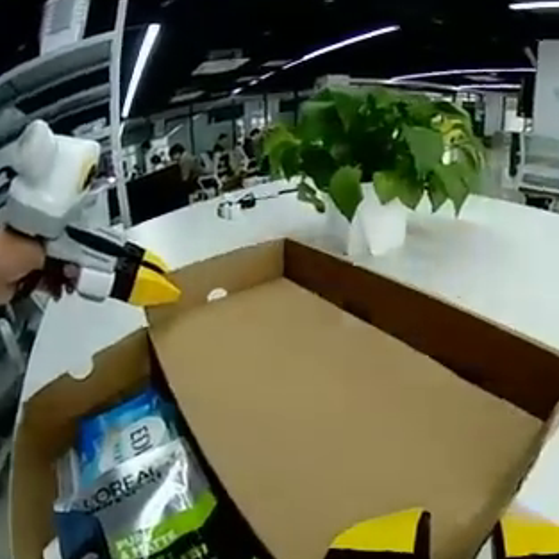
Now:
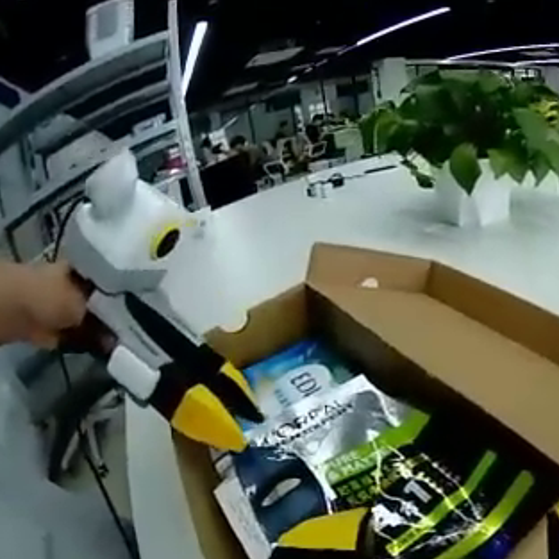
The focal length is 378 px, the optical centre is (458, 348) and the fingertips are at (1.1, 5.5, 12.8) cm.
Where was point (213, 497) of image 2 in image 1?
[42, 555]
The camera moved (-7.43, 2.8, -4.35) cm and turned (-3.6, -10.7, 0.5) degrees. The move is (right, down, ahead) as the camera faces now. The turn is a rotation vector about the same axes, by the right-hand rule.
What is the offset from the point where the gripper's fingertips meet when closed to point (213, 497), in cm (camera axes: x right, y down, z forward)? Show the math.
In image 1: (42, 555)
Lens distortion: too large to triangulate
Depth by eye: about 18.3 cm
Right of the camera: about -15.1 cm
Down from the camera: about 9.2 cm
From the fingertips = (right, down, depth) - fingertips = (-15.1, 9.2, 18.3) - (1.1, 5.5, 12.8) = (-16.2, 3.7, 5.5) cm
Would the fingertips close on that exact spot? no
